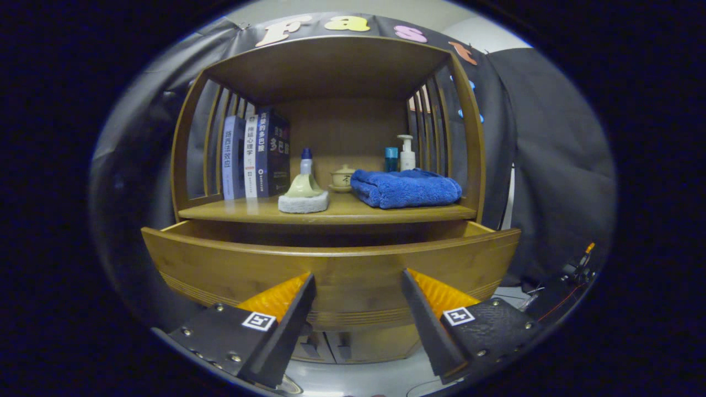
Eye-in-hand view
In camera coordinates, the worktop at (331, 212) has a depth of 9.5 inches.
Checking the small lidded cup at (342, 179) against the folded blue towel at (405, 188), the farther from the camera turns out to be the small lidded cup.
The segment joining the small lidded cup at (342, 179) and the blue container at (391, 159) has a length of 6.2 inches.
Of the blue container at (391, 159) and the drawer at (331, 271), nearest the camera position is the drawer.
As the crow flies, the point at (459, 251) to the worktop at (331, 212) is 6.6 inches.
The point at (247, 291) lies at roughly 5.3 inches from the camera.
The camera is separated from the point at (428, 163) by 16.4 inches.
